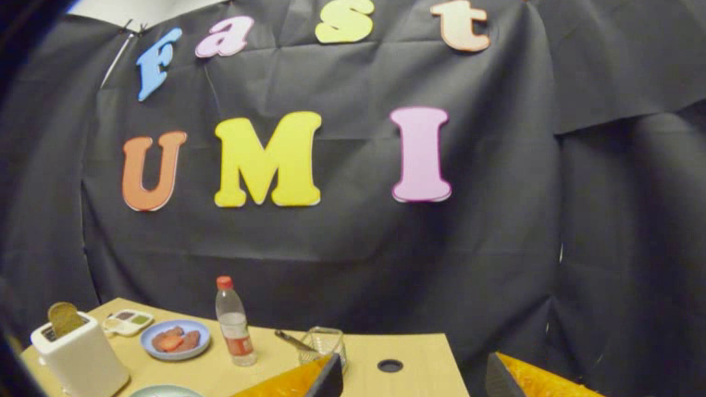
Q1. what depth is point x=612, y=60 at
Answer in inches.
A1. 17.6 inches

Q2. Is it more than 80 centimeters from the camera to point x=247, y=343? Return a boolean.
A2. False

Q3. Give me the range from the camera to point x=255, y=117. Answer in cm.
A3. 90.4 centimeters

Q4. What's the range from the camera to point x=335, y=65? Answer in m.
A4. 0.882 meters

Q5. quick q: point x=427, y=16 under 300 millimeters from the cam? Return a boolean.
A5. False

